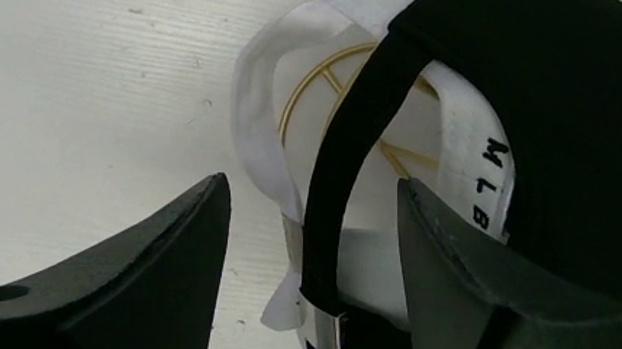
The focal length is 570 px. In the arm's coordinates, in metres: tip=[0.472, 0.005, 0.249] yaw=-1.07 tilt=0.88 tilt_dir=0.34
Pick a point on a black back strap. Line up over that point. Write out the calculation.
Black back strap: pixel (335, 186)
Going straight down, the gripper lands at: (310, 181)
Gap right in the image ~ 0.007 m
Gap up in the image ~ -0.002 m
Image right, in the arm's axes = (cos(yaw), sin(yaw)) = (cos(-1.07), sin(-1.07)) = (0.480, -0.877)
Image up, in the arm's axes = (-sin(yaw), cos(yaw)) = (0.877, 0.480)
Move = gap right * image right + gap up * image up = 0.007 * (0.480, -0.877) + (-0.002) * (0.877, 0.480) = (0.002, -0.007) m
Goal = tip + move = (0.472, 0.005) + (0.002, -0.007) = (0.474, -0.002) m
Distance to move = sqrt(0.002**2 + (-0.007)**2) = 0.007 m
Lined up before moving (within 0.02 m)? 0.007 < 0.02, so yes
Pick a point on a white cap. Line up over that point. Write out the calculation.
White cap: pixel (296, 42)
Going straight down, the gripper lands at: (310, 181)
Gap right in the image ~ -0.003 m
Gap up in the image ~ 0.040 m
Image right, in the arm's axes = (cos(yaw), sin(yaw)) = (cos(-1.07), sin(-1.07)) = (0.480, -0.877)
Image up, in the arm's axes = (-sin(yaw), cos(yaw)) = (0.877, 0.480)
Move = gap right * image right + gap up * image up = -0.003 * (0.480, -0.877) + 0.040 * (0.877, 0.480) = (0.034, 0.022) m
Goal = tip + move = (0.472, 0.005) + (0.034, 0.022) = (0.506, 0.027) m
Distance to move = sqrt(0.034**2 + 0.022**2) = 0.040 m
Lined up before moving (within 0.02 m)? 0.040 >= 0.02, so no
